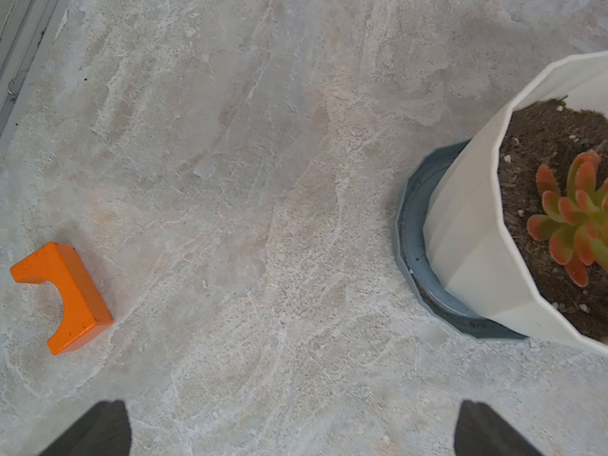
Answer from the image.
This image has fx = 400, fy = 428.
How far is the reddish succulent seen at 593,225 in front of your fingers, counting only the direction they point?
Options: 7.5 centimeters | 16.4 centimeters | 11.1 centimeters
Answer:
11.1 centimeters
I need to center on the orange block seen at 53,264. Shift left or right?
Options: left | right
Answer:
left
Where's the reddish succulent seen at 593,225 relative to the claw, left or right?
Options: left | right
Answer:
right
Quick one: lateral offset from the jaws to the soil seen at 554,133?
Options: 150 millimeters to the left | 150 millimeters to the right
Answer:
150 millimeters to the right
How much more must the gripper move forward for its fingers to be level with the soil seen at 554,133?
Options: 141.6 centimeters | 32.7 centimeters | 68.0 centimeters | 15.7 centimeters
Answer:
15.7 centimeters
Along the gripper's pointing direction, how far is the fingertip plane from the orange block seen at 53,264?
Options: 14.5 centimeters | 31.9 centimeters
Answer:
14.5 centimeters
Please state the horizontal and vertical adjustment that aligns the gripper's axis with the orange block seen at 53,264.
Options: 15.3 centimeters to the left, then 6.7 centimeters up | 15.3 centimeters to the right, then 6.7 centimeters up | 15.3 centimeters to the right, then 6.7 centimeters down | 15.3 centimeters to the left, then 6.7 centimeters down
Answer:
15.3 centimeters to the left, then 6.7 centimeters down
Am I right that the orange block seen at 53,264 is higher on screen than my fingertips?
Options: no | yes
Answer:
yes
